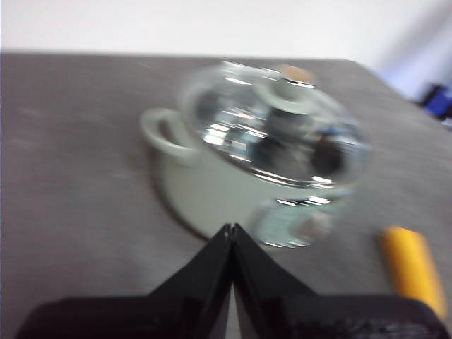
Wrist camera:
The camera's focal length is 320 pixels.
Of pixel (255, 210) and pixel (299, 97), pixel (299, 97) is higher.
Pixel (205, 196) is 8.3 centimetres above the tabletop.
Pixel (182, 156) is 11.4 centimetres above the tabletop.
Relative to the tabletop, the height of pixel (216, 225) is 5.5 centimetres.
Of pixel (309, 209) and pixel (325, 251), pixel (325, 251) is lower.
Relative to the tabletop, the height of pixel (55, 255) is 0.0 centimetres.
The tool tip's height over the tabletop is 22.4 centimetres.
